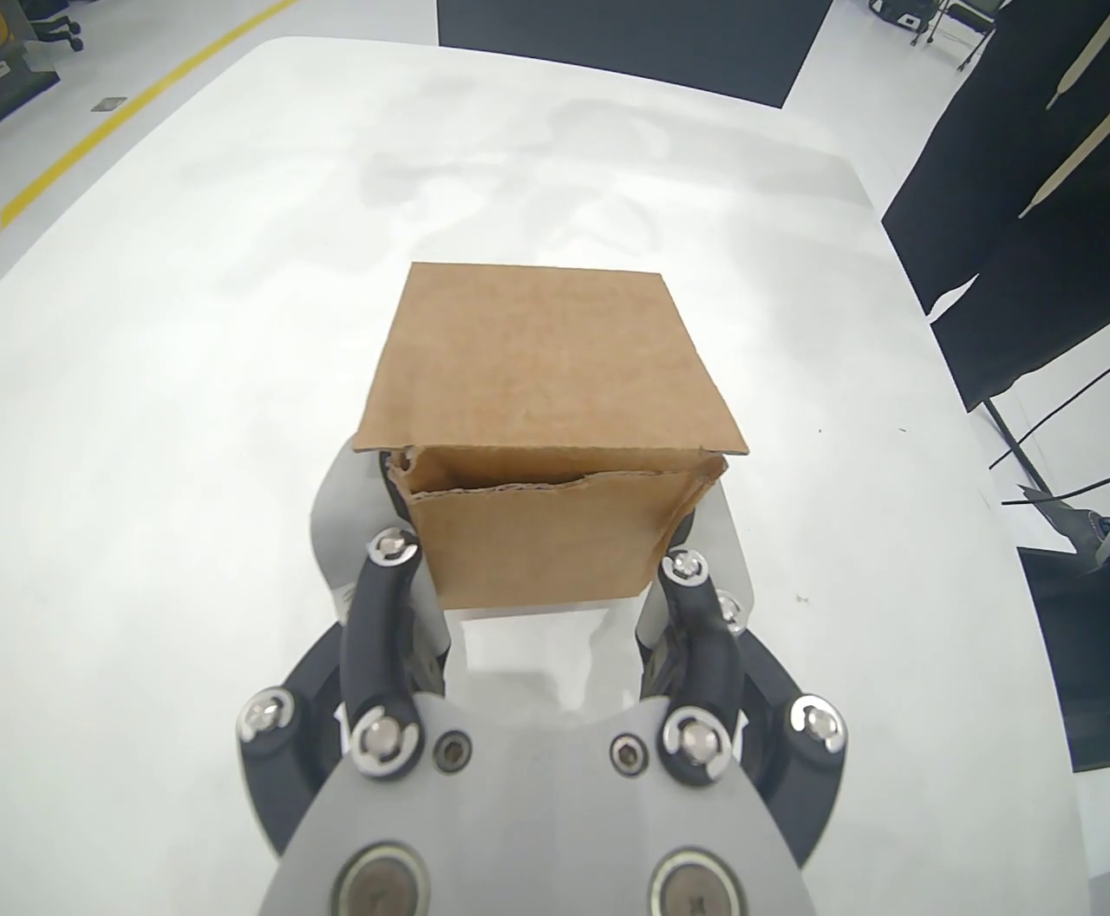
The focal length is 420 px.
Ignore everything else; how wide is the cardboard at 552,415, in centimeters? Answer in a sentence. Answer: In reality, the cardboard at 552,415 is 8.5 cm wide.
